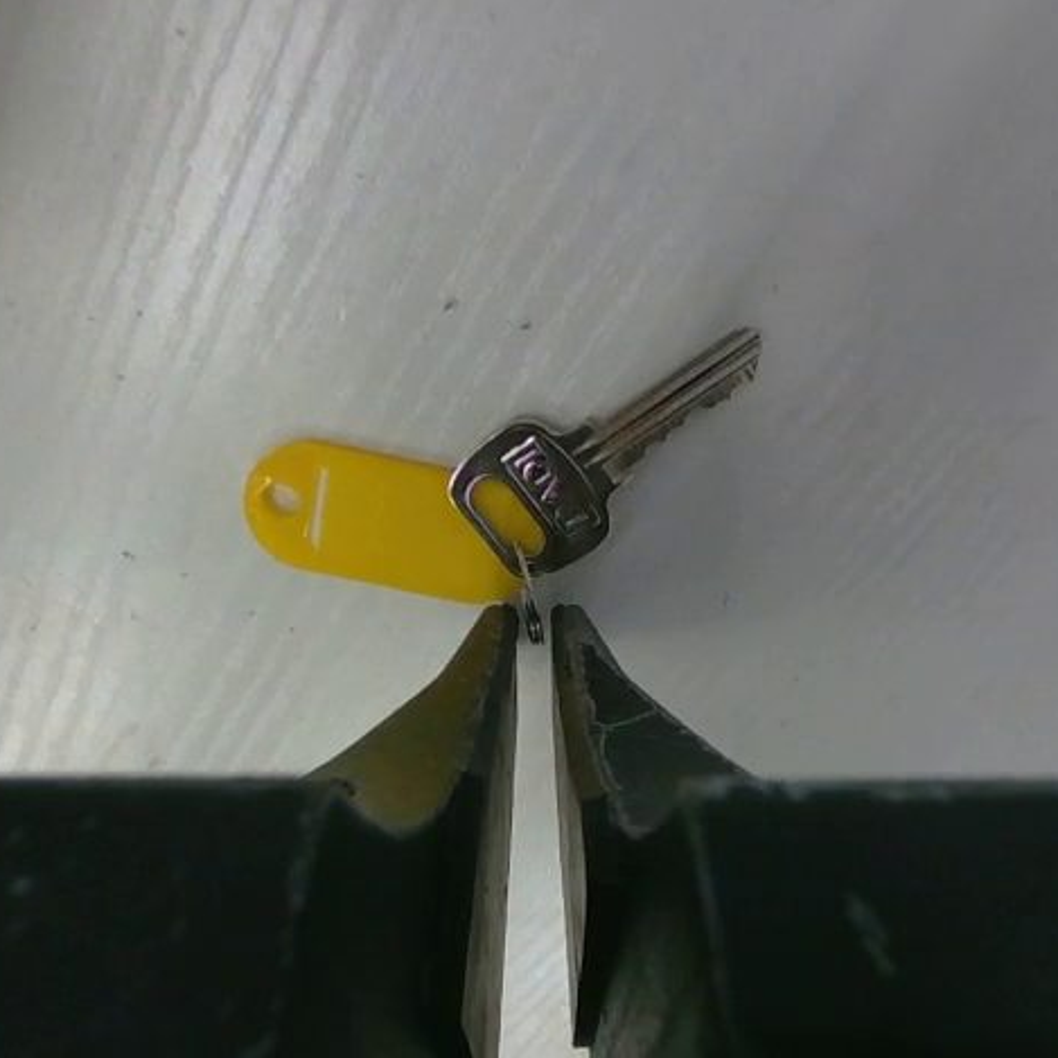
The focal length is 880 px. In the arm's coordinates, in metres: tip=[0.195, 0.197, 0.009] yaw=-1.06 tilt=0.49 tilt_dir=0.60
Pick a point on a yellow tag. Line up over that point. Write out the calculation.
Yellow tag: pixel (332, 508)
Going straight down, the gripper lands at: (535, 617)
Offset right in the picture ~ -0.033 m
Offset up in the picture ~ 0.021 m
Picture right, in the arm's axes = (cos(yaw), sin(yaw)) = (cos(-1.06), sin(-1.06)) = (0.489, -0.872)
Picture up, in the arm's axes = (-sin(yaw), cos(yaw)) = (0.872, 0.489)
Move = offset right * picture right + offset up * picture up = -0.033 * (0.489, -0.872) + 0.021 * (0.872, 0.489) = (0.002, 0.039) m
New position = tip + move = (0.195, 0.197) + (0.002, 0.039) = (0.197, 0.236) m
Distance to move = sqrt(0.002**2 + 0.039**2) = 0.039 m
Lined up already (within 0.02 m)? 0.039 >= 0.02, so no
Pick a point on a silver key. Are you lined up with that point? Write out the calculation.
Silver key: pixel (562, 474)
Going straight down, the gripper lands at: (535, 617)
Offset right in the picture ~ 0.004 m
Offset up in the picture ~ 0.028 m
Picture right, in the arm's axes = (cos(yaw), sin(yaw)) = (cos(-1.06), sin(-1.06)) = (0.489, -0.872)
Picture up, in the arm's axes = (-sin(yaw), cos(yaw)) = (0.872, 0.489)
Move = offset right * picture right + offset up * picture up = 0.004 * (0.489, -0.872) + 0.028 * (0.872, 0.489) = (0.026, 0.010) m
New position = tip + move = (0.195, 0.197) + (0.026, 0.010) = (0.221, 0.207) m
Distance to move = sqrt(0.026**2 + 0.010**2) = 0.028 m
Lined up (within 0.02 m)? 0.028 >= 0.02, so no
